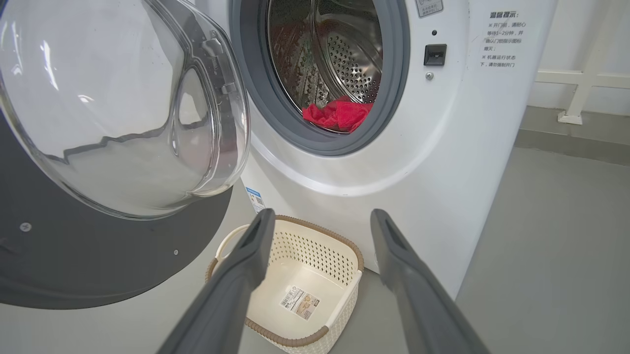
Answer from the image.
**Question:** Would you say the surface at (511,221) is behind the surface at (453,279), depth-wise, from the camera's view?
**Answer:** Yes

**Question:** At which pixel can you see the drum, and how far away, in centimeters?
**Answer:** (354,69), 64 cm

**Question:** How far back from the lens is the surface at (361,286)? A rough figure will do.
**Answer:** About 51 cm

